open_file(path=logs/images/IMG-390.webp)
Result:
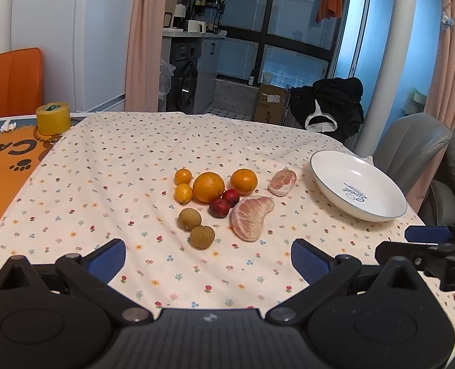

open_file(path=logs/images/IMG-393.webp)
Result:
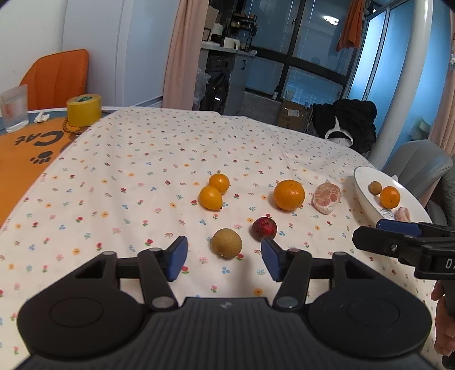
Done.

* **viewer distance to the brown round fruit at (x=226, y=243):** 0.18 m
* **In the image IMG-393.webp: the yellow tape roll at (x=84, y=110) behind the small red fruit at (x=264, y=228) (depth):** 0.12 m
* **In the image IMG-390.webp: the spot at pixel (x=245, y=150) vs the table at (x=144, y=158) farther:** the spot at pixel (x=245, y=150)
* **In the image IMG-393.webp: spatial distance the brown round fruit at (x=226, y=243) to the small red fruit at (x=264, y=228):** 0.05 m
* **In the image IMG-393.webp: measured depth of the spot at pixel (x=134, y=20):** 0.61 m
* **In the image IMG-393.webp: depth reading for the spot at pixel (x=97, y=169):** 0.23 m
